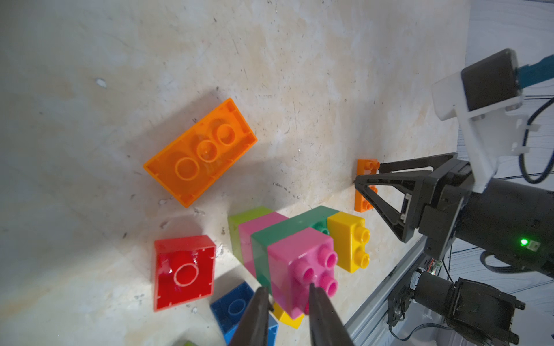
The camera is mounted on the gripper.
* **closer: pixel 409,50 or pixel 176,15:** pixel 176,15
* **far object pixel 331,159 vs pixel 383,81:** pixel 383,81
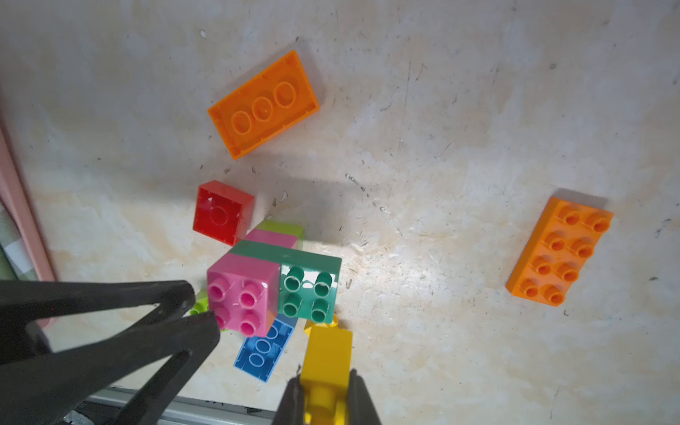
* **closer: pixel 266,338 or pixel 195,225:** pixel 195,225
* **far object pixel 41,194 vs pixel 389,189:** pixel 41,194
